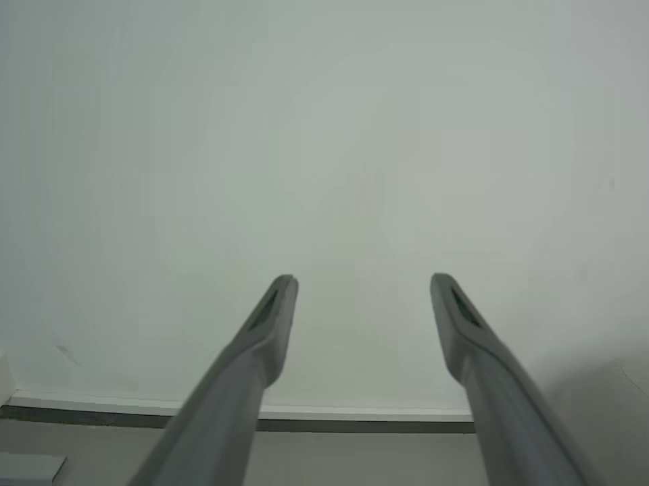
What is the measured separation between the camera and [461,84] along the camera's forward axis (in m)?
0.440

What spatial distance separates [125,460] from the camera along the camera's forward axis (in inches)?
22.87

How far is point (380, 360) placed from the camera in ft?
2.032

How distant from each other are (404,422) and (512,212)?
49.0cm

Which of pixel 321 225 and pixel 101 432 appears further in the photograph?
pixel 101 432

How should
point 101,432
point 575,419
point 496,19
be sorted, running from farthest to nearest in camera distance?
1. point 101,432
2. point 575,419
3. point 496,19

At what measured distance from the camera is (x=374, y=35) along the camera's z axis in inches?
16.43

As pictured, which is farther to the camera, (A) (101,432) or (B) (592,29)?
(A) (101,432)

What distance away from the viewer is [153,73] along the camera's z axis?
0.429 metres

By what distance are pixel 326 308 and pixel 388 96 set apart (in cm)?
34.4

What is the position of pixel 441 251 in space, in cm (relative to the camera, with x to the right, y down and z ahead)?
(19.5, 1.4, 53.4)

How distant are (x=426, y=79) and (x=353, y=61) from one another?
0.101 m

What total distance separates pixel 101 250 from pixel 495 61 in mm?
623

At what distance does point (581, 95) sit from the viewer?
17.57 inches

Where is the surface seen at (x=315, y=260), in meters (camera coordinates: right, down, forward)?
(-0.014, 0.029, 0.532)

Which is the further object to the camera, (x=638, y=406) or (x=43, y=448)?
(x=43, y=448)

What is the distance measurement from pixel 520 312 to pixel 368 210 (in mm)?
366

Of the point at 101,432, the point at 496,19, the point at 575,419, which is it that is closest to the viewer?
the point at 496,19

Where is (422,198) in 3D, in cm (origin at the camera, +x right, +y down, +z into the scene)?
(15.1, -6.8, 49.9)

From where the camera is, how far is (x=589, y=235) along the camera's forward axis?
534 millimetres

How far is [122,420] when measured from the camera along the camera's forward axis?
627mm

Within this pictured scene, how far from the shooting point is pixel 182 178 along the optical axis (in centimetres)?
47.7

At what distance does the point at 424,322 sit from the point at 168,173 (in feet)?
1.572
